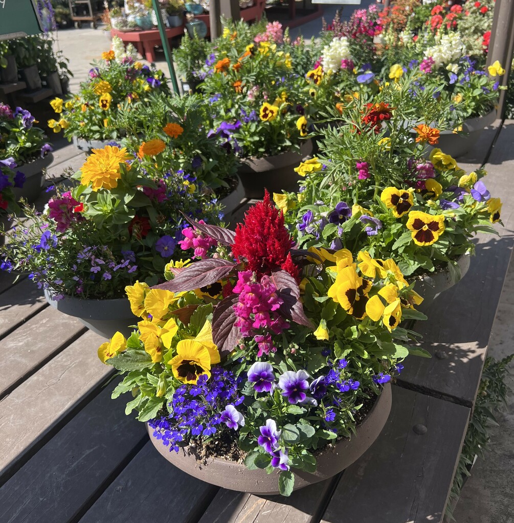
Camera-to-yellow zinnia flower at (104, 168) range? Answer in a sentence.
The yellow zinnia flower at (104, 168) has a depth from the camera of 1.214 meters.
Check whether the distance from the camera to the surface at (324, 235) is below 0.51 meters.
no
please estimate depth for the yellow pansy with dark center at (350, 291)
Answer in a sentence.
The distance between the lens and the yellow pansy with dark center at (350, 291) is 0.987 meters.
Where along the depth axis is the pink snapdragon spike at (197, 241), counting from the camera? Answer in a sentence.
In camera coordinates, the pink snapdragon spike at (197, 241) has a depth of 1.103 meters.
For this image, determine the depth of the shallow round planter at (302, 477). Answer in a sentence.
From the look of it, the shallow round planter at (302, 477) is 0.985 meters from the camera.
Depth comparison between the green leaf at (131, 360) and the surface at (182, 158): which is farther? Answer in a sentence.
Of the pair the green leaf at (131, 360) and the surface at (182, 158), the one farther out is the surface at (182, 158).
